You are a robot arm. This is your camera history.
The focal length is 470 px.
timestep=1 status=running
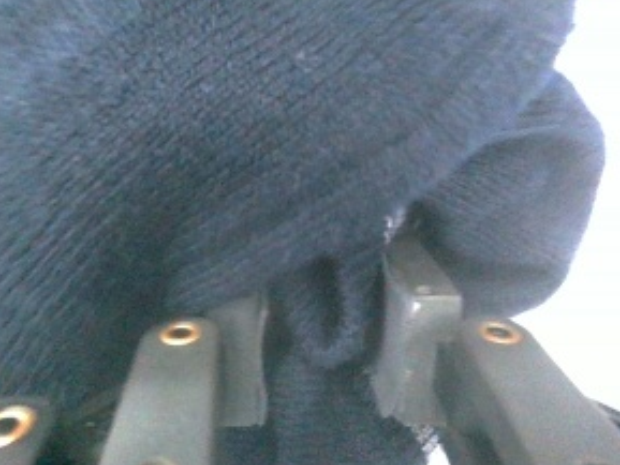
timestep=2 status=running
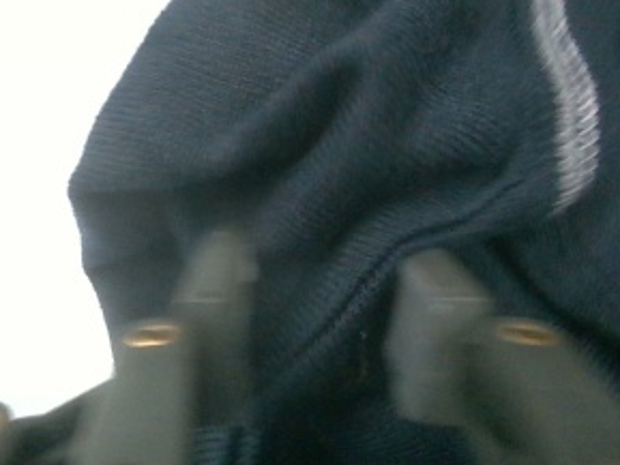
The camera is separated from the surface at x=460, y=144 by 9.8 centimeters.
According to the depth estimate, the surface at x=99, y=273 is 10.8 centimeters from the camera.
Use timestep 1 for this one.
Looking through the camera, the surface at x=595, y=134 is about 9.7 centimeters away.
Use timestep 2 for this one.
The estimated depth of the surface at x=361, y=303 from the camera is 9.0 centimeters.
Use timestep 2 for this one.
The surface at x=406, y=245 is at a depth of 9.4 centimeters.
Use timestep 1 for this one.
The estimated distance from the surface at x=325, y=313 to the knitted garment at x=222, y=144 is 3.7 centimeters.
